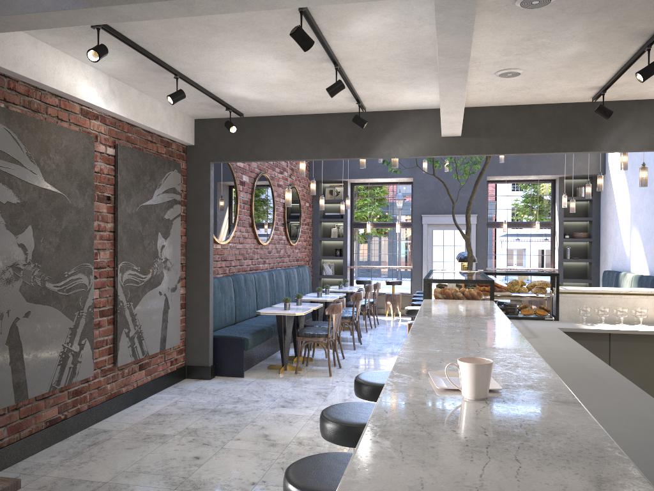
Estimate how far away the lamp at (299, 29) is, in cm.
340.8
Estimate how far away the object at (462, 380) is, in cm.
155.4
